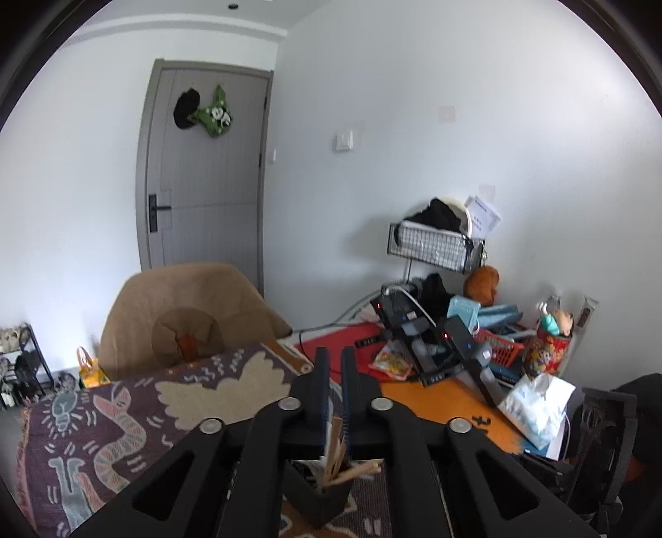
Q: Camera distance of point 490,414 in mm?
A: Maybe 389 millimeters.
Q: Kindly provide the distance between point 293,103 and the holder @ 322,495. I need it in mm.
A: roughly 1669 millimeters
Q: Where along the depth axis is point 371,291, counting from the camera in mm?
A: Point 371,291 sits about 1037 millimeters away.
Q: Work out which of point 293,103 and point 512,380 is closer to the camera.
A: Point 512,380 is the nearer one.
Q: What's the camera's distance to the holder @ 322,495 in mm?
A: Close to 165 millimeters.
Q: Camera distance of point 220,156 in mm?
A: Around 1372 millimeters.
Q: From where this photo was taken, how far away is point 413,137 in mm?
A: Its depth is about 741 millimeters.
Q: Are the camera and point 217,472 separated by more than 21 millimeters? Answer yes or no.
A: yes
